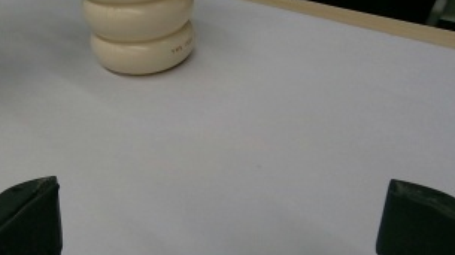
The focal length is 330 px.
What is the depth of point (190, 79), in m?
0.296
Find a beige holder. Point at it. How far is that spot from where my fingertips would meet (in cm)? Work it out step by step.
Where the fingertips would meet: pixel (211, 181), depth ≈ 11.2 cm
Beige holder: pixel (136, 14), depth ≈ 26.3 cm
Forward = object depth - fingertip depth = 26.3 - 11.2 = 15.1 cm
Right of the fingertips ≈ -4.9 cm
Down from the fingertips ≈ -12.7 cm
Total distance = sqrt(forward^2 + right^2 + down^2) = sqrt(15.1^2 + (-4.9)^2 + (-12.7)^2) = 20.3 cm
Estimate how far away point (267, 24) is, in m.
0.366
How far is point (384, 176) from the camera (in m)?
0.201
